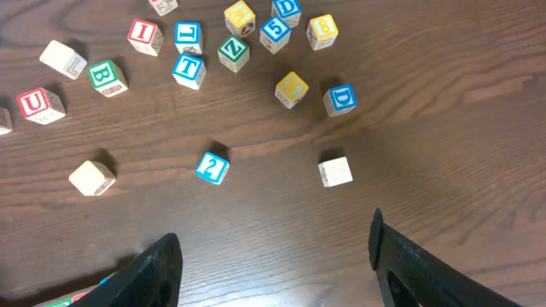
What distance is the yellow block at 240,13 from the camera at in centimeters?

35.7cm

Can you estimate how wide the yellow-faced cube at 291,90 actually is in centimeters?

3.8cm

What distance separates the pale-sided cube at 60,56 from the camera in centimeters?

33.2cm

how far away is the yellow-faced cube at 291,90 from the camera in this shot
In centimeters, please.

34.6cm

